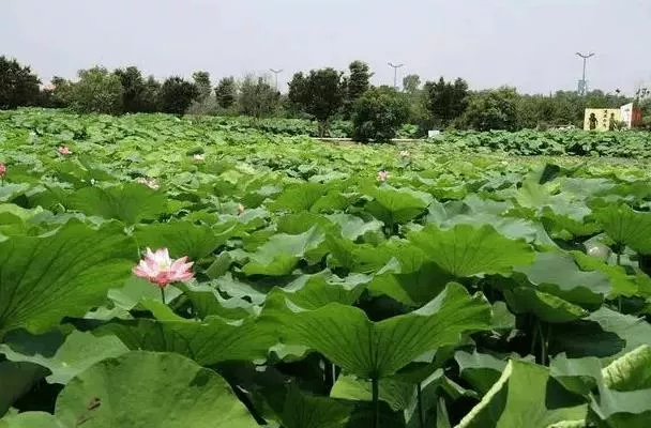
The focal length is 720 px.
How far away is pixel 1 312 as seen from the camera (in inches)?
31.5

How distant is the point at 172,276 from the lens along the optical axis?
106 centimetres

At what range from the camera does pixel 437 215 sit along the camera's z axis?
177 centimetres

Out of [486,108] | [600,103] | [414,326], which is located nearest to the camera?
[414,326]

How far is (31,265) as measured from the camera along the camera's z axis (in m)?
0.79

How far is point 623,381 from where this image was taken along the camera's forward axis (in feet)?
2.50

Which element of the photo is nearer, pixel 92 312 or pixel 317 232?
pixel 92 312

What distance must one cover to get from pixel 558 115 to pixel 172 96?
25958 mm

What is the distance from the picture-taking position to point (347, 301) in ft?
3.33

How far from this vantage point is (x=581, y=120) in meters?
51.8

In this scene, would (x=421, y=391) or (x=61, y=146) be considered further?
(x=61, y=146)

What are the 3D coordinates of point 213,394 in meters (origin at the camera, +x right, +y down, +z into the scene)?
(-0.10, 0.16, 0.64)

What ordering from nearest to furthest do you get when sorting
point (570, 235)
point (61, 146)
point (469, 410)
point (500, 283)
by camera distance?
1. point (469, 410)
2. point (500, 283)
3. point (570, 235)
4. point (61, 146)

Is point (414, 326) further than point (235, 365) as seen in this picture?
No

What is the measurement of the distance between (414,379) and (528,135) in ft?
82.4

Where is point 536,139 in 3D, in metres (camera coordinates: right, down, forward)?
(6.93, -2.44, 23.73)

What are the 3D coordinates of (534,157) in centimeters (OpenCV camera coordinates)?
(589, -158, 2038)

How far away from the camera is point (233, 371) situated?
36.2 inches

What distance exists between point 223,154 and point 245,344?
7179 mm

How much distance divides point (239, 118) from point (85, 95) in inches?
273

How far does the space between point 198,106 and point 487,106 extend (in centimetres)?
1754

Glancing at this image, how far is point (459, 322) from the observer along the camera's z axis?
0.83m

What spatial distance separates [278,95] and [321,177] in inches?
1426
